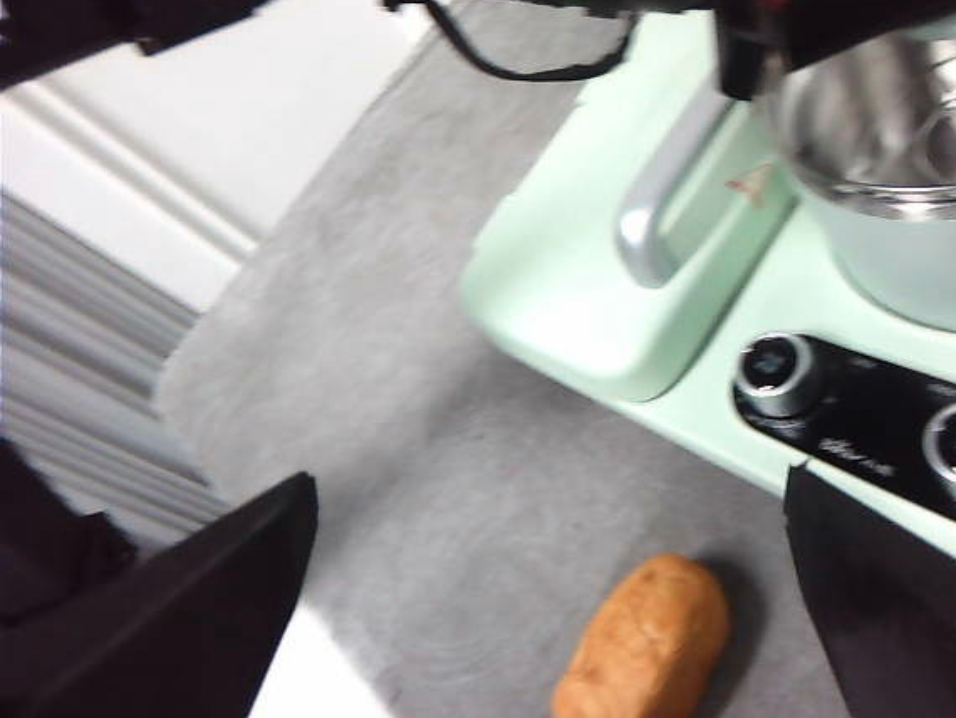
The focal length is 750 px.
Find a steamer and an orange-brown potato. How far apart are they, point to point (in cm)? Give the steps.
Steamer: at (940, 165), depth ≈ 31.2 cm
Orange-brown potato: at (646, 665), depth ≈ 31.5 cm
Gap across the image ≈ 23.9 cm
Depth gap = 31.5 - 31.2 = 0.3 cm
Distance = √(gap across the image² + depth gap²) = √(23.9² + 0.3²) = 23.9 cm
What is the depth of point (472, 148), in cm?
71.3
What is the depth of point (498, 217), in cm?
47.5
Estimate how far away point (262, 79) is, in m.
1.461
